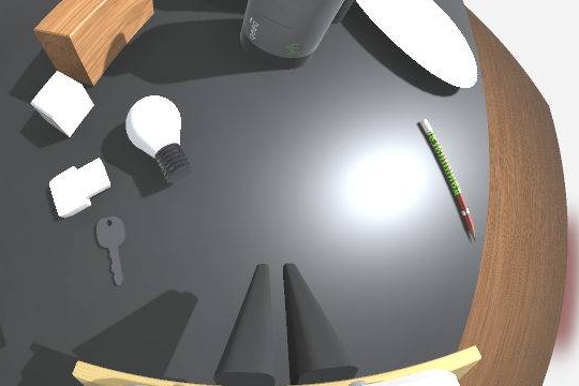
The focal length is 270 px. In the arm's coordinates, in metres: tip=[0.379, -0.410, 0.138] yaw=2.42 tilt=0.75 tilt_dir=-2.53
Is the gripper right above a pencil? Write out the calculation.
Pencil: at (449, 176)
Spot straight below the gripper: (254, 266)
Gap right in the image: about 0.188 m
Gap up in the image: about 0.068 m
Image right, in the arm's axes = (cos(yaw), sin(yaw)) = (cos(2.42), sin(2.42)) = (-0.751, 0.661)
Image up, in the arm's axes = (-sin(yaw), cos(yaw)) = (-0.661, -0.751)
Move = gap right * image right + gap up * image up = 0.188 * (-0.751, 0.661) + 0.068 * (-0.661, -0.751) = (-0.186, 0.073) m
Goal = tip + move = (0.379, -0.410) + (-0.186, 0.073) = (0.193, -0.337) m
Length of the move = sqrt((-0.186)^2 + 0.073^2) = 0.200 m
Lined up (within 0.02 m)? 0.200 >= 0.02, so no
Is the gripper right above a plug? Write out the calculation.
Plug: at (78, 188)
Spot straight below the gripper: (254, 266)
Gap right in the image: about -0.112 m
Gap up in the image: about 0.043 m
Image right, in the arm's axes = (cos(yaw), sin(yaw)) = (cos(2.42), sin(2.42)) = (-0.751, 0.661)
Image up, in the arm's axes = (-sin(yaw), cos(yaw)) = (-0.661, -0.751)
Move = gap right * image right + gap up * image up = -0.112 * (-0.751, 0.661) + 0.043 * (-0.661, -0.751) = (0.056, -0.106) m
Goal = tip + move = (0.379, -0.410) + (0.056, -0.106) = (0.435, -0.516) m
Length of the move = sqrt(0.056^2 + (-0.106)^2) = 0.120 m
Lined up (within 0.02 m)? 0.120 >= 0.02, so no
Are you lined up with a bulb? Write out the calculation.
Bulb: at (159, 135)
Spot straight below the gripper: (254, 266)
Gap right in the image: about -0.059 m
Gap up in the image: about 0.070 m
Image right, in the arm's axes = (cos(yaw), sin(yaw)) = (cos(2.42), sin(2.42)) = (-0.751, 0.661)
Image up, in the arm's axes = (-sin(yaw), cos(yaw)) = (-0.661, -0.751)
Move = gap right * image right + gap up * image up = -0.059 * (-0.751, 0.661) + 0.070 * (-0.661, -0.751) = (-0.002, -0.092) m
Goal = tip + move = (0.379, -0.410) + (-0.002, -0.092) = (0.377, -0.502) m
Length of the move = sqrt((-0.002)^2 + (-0.092)^2) = 0.092 m
Lined up (within 0.02 m)? 0.092 >= 0.02, so no
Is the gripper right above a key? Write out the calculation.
Key: at (113, 241)
Spot straight below the gripper: (254, 266)
Gap right in the image: about -0.088 m
Gap up in the image: about 0.012 m
Image right, in the arm's axes = (cos(yaw), sin(yaw)) = (cos(2.42), sin(2.42)) = (-0.751, 0.661)
Image up, in the arm's axes = (-sin(yaw), cos(yaw)) = (-0.661, -0.751)
Move = gap right * image right + gap up * image up = -0.088 * (-0.751, 0.661) + 0.012 * (-0.661, -0.751) = (0.058, -0.067) m
Goal = tip + move = (0.379, -0.410) + (0.058, -0.067) = (0.437, -0.477) m
Length of the move = sqrt(0.058^2 + (-0.067)^2) = 0.089 m
Lined up (within 0.02 m)? 0.089 >= 0.02, so no
